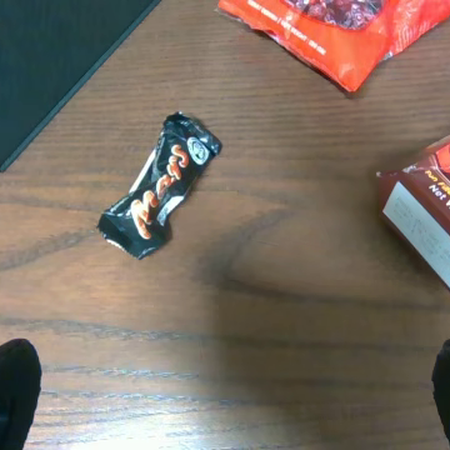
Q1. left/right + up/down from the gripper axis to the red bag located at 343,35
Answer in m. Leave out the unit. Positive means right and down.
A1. [+0.059, -0.073]

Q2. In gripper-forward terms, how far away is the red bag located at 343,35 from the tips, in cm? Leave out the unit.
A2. 17.6

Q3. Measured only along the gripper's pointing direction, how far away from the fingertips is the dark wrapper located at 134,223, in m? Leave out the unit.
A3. 0.106

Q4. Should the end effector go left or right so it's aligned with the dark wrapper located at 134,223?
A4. left

